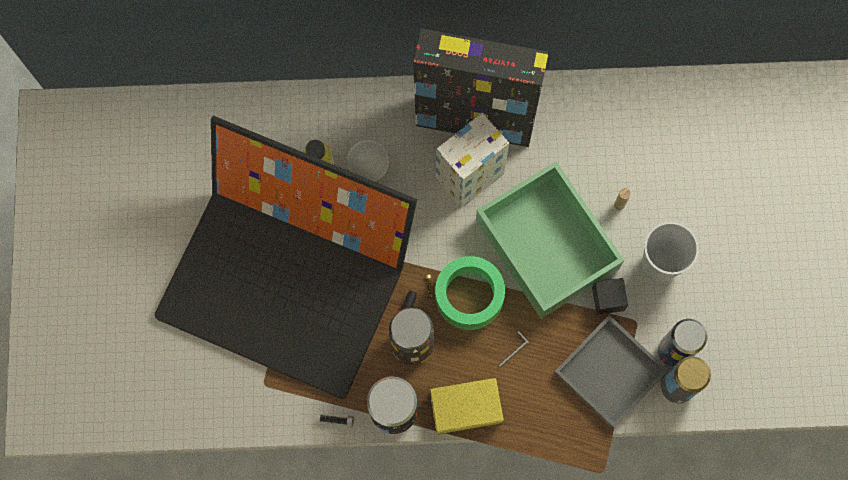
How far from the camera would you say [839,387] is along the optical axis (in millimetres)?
2115

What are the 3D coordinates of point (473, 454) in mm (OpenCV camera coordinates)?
(107, 463, 2936)

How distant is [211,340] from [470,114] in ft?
1.762

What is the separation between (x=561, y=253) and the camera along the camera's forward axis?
2.168 metres

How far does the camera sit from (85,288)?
2.164m

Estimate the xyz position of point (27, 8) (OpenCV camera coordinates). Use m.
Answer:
(-0.612, -0.357, 2.099)

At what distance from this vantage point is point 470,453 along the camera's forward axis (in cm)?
293.7

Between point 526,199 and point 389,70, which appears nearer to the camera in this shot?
point 526,199

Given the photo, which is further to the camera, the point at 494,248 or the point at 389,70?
the point at 389,70

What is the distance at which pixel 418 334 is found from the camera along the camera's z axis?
1996mm

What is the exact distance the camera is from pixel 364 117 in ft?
7.319

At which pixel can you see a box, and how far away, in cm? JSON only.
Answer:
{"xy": [471, 160], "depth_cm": 204.2}

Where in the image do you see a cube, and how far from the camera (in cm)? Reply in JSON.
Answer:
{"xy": [609, 296], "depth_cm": 210.7}

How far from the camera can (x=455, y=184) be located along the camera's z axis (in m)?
2.101

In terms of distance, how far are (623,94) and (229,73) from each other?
2.261ft

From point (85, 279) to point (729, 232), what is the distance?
1031 mm

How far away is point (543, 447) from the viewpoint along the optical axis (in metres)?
2.095

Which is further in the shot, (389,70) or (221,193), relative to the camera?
(389,70)

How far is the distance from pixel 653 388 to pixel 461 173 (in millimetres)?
454
